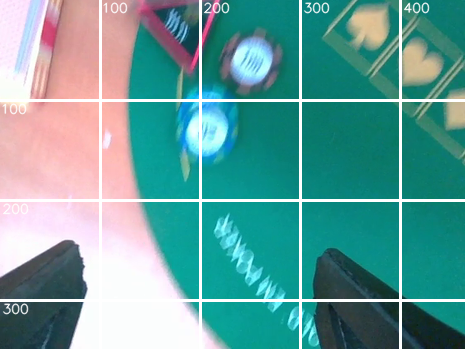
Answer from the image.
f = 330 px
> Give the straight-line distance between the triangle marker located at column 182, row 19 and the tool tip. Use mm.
174
